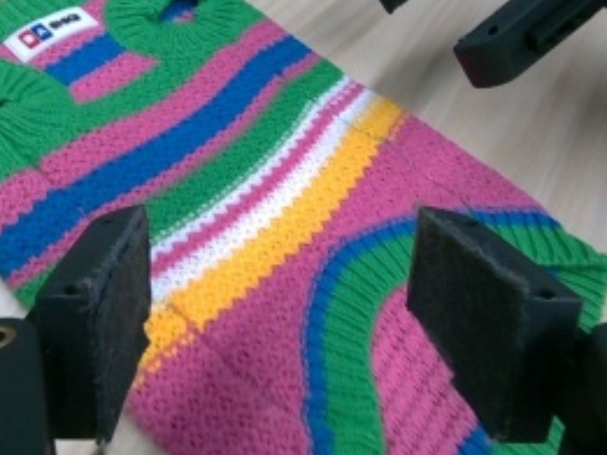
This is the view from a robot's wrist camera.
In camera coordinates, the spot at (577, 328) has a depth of 7.5 centimeters.
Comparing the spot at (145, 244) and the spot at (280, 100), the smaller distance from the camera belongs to the spot at (145, 244).
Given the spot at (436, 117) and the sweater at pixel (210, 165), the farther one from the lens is the spot at (436, 117).
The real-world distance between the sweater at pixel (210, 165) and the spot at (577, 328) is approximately 13.6 centimeters.
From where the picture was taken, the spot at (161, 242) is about 16.3 centimeters away.
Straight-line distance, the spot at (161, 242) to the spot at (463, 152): 13.2 centimeters.
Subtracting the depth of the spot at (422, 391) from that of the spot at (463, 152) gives 5.5 centimeters.
